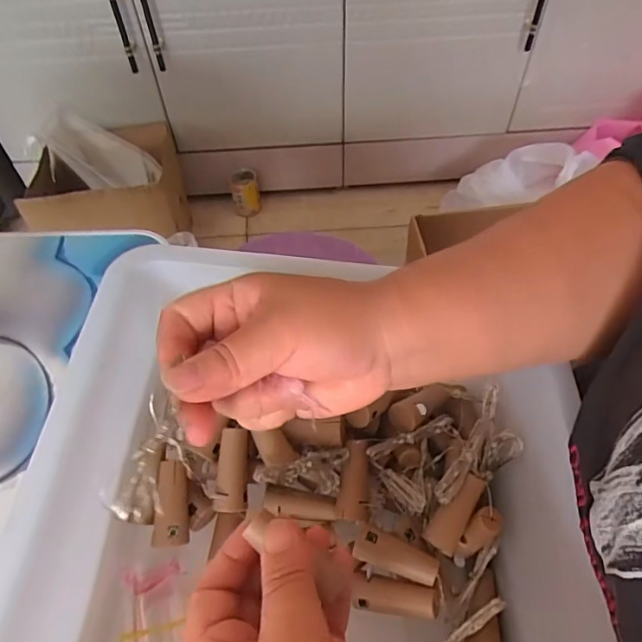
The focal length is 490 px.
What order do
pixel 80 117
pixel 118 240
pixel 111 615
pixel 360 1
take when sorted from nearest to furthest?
pixel 111 615, pixel 118 240, pixel 360 1, pixel 80 117

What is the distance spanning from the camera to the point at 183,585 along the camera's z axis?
0.300 meters

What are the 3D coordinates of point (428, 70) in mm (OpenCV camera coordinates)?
(226, -526, 1035)

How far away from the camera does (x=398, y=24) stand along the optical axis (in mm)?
952

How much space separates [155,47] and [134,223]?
1.107 feet

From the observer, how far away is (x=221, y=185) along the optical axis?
119.6cm

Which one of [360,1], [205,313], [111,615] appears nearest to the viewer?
[205,313]

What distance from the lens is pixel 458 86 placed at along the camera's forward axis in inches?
41.79

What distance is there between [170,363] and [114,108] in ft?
3.266

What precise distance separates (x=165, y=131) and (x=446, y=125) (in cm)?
62.8

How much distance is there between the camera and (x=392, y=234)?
1180 millimetres

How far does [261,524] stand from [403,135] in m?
1.082

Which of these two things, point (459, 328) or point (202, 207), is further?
point (202, 207)

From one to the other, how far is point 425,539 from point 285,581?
0.448ft

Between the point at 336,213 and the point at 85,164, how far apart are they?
56.2cm

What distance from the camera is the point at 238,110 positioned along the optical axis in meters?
1.051

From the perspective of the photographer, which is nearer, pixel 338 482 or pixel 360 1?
pixel 338 482

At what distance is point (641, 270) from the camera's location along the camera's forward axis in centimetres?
25.3

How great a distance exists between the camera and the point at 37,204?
2.888 ft

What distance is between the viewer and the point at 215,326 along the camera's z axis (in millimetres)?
238

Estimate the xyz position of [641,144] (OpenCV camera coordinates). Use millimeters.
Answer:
(187, -103, 287)

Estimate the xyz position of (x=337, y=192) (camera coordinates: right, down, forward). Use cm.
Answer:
(4.0, -32.0, 122.9)

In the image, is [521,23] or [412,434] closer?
[412,434]
